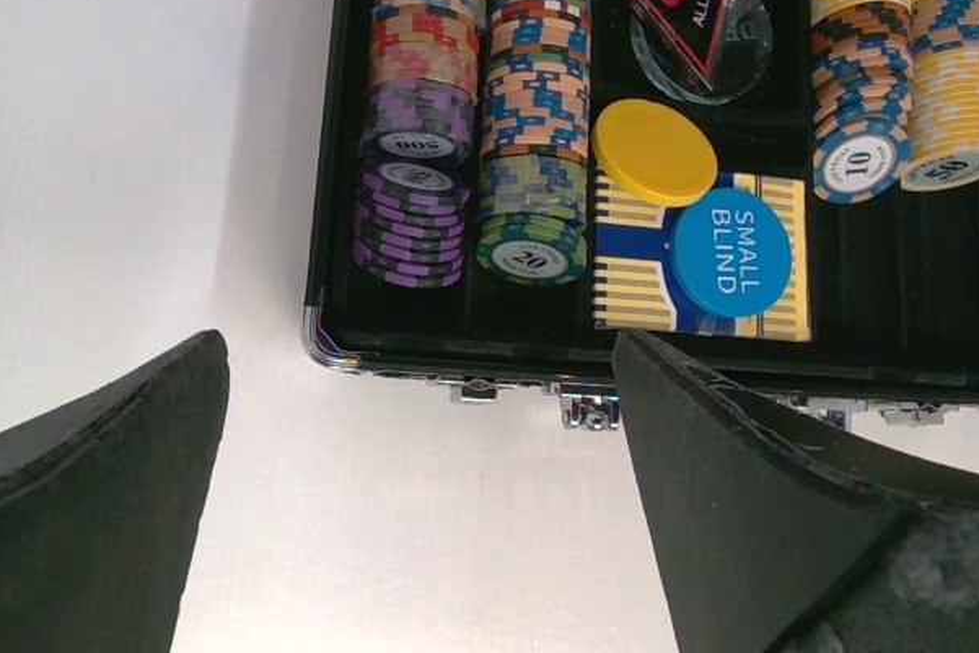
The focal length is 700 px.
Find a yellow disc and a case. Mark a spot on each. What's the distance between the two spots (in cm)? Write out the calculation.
Yellow disc: at (657, 157), depth: about 26.3 cm
Case: at (926, 344), depth: about 28.9 cm
Difference across the image: about 14.2 cm
Depth difference = 28.9 - 26.3 = 2.6 cm
Total distance = sqrt(difference across the image^2 + depth difference^2) = sqrt(14.2^2 + 2.6^2) = 14.4 cm
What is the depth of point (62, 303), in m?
0.247
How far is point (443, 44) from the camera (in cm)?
23.8
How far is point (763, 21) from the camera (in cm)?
30.3
